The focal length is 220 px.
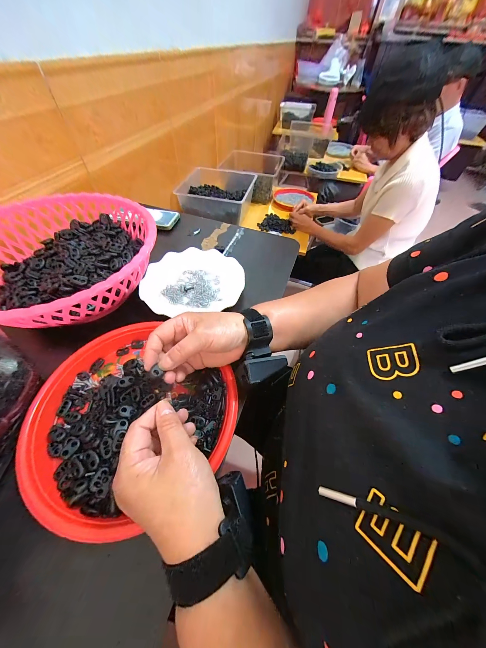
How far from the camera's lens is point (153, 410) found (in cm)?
21.9

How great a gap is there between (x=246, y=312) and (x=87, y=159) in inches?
23.23

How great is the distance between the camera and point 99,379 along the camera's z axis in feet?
1.005

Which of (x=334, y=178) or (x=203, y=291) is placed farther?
(x=334, y=178)

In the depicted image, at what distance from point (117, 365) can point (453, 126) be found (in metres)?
1.894

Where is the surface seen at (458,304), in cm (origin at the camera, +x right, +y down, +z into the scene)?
(16.7, -1.5, 17.0)

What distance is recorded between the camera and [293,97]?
81.07 inches

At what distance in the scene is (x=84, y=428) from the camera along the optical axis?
0.263m

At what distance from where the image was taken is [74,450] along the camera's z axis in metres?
0.244

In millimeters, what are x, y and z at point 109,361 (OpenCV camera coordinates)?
(-199, 56, 325)

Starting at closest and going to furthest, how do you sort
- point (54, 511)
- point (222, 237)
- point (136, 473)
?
point (136, 473), point (54, 511), point (222, 237)

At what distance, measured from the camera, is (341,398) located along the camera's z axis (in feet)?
0.611

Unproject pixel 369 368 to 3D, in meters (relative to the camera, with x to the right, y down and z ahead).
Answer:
(0.106, 0.037, 0.184)

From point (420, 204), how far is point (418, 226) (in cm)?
7.5

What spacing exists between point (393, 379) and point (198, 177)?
116.5 centimetres

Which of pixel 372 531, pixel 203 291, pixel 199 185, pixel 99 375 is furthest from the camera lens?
pixel 199 185

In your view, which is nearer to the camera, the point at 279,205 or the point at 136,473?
the point at 136,473

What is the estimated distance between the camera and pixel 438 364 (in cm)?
15.9

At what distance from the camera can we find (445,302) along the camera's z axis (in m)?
0.177

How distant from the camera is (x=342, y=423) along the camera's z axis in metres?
0.176

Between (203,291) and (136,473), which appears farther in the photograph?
(203,291)

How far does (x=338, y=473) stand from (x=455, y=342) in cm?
12.6

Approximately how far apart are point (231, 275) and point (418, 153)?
30.07 inches
